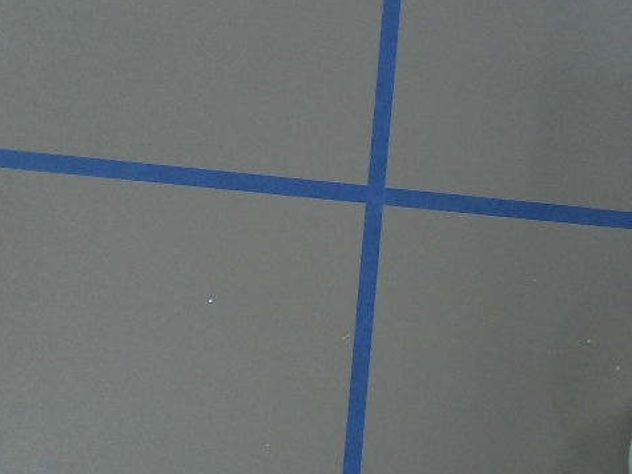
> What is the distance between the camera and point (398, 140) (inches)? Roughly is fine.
14 in
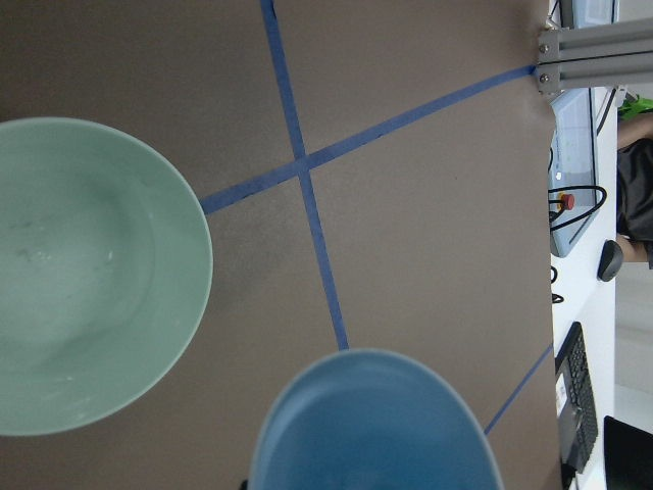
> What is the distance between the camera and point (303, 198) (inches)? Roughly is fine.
12 in
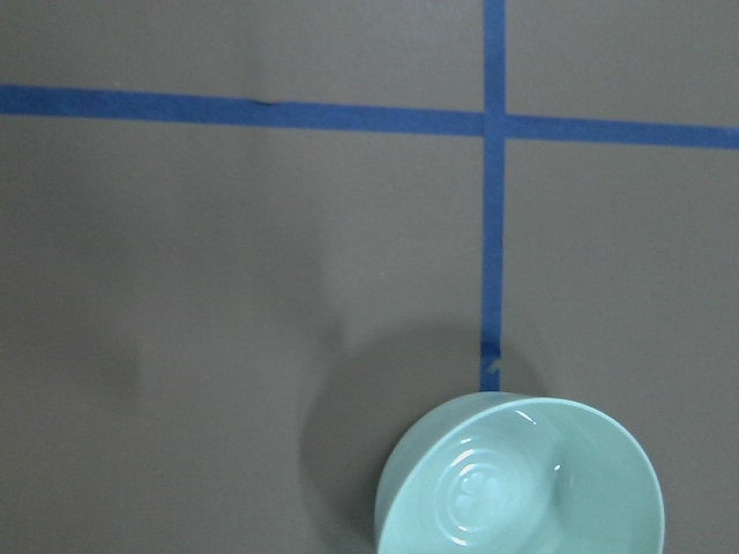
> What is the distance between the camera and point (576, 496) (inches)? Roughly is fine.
10 in
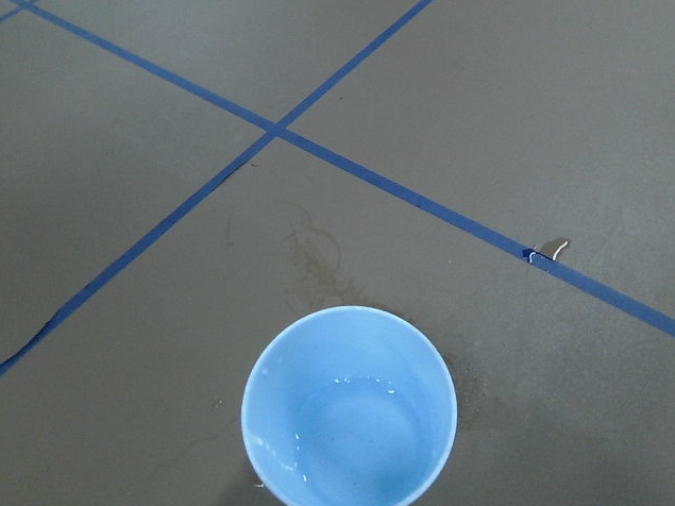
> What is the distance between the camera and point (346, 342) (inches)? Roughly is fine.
9 in
